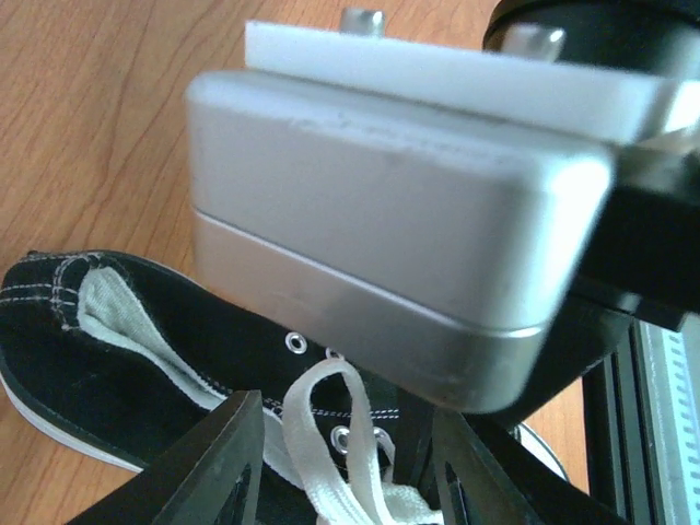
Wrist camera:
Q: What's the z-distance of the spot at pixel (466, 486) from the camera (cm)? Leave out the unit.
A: 7.6
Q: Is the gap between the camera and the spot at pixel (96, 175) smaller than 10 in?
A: Yep
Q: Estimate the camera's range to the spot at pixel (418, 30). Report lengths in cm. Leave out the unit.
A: 32.4
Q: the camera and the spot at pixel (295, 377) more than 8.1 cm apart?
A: Yep
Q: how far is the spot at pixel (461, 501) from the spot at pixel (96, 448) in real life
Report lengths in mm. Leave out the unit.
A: 108
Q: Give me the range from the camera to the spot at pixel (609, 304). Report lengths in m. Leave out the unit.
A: 0.082
